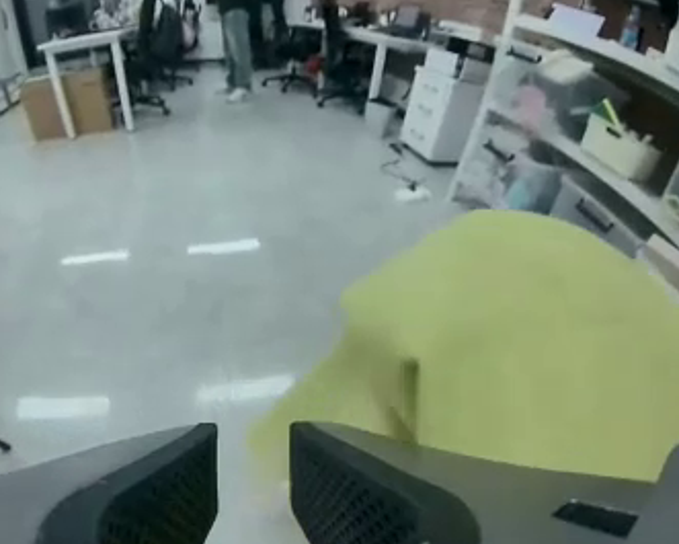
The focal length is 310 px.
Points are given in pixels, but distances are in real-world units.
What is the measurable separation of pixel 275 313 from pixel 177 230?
0.583m

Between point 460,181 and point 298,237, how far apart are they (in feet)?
3.393

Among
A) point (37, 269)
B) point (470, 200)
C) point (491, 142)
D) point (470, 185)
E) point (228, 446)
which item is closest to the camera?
point (228, 446)

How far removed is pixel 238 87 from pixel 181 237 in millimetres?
2223

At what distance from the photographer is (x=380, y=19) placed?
2825 mm

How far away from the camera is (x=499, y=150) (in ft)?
4.477

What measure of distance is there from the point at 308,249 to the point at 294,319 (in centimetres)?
36.2

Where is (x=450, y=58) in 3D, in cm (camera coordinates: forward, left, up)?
(176.2, -75.3, 129.8)

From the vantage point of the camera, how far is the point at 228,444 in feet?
2.168

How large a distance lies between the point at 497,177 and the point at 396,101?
6.530 ft

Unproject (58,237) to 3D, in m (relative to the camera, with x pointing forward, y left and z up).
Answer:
(0.969, 1.181, 0.158)

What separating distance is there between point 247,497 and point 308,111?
282.6cm

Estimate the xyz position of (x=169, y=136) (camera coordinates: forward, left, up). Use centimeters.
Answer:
(184.7, 114.6, 97.9)

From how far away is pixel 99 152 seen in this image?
1553mm

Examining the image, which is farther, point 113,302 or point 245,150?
point 245,150

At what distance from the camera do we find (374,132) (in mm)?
2401

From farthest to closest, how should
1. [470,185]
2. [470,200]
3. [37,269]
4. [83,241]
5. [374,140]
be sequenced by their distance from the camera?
[374,140] > [470,200] > [470,185] > [83,241] > [37,269]

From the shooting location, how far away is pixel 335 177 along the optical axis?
175.6 cm

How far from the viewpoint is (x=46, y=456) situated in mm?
466

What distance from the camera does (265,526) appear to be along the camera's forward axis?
558 mm

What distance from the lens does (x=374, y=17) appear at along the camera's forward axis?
2.916 meters

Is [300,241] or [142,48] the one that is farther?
[142,48]

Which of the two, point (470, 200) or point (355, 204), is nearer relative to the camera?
point (355, 204)
